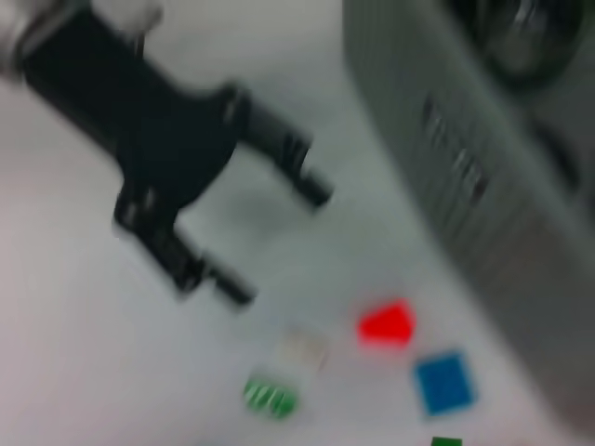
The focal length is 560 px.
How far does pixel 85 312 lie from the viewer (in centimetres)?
37.0

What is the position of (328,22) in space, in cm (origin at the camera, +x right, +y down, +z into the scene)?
(1.9, -15.6, 43.4)

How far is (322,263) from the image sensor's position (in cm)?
37.4

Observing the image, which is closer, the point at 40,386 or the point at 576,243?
the point at 576,243

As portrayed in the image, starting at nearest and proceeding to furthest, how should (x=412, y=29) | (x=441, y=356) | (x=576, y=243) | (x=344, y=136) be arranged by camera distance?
1. (x=576, y=243)
2. (x=412, y=29)
3. (x=441, y=356)
4. (x=344, y=136)

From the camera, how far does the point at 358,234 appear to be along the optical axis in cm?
37.9

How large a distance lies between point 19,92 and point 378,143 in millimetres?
273

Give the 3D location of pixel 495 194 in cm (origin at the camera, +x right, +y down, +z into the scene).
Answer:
(9.0, -1.5, 26.4)

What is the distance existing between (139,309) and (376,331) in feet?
0.505

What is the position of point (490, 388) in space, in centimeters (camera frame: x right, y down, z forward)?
(11.3, 9.9, 34.4)

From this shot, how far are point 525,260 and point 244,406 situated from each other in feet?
0.609

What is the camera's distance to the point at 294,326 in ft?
1.181

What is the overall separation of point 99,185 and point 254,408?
0.620 ft

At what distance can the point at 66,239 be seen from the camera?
0.388 m

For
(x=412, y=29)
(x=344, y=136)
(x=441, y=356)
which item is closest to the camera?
(x=412, y=29)

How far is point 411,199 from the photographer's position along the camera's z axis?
1.263 ft

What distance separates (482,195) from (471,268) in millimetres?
72

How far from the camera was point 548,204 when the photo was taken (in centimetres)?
21.7

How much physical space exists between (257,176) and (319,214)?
0.171ft

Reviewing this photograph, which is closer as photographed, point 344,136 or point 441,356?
point 441,356

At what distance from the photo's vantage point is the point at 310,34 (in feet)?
1.415

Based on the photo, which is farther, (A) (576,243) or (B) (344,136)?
(B) (344,136)

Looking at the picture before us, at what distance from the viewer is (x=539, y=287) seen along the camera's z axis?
274 millimetres
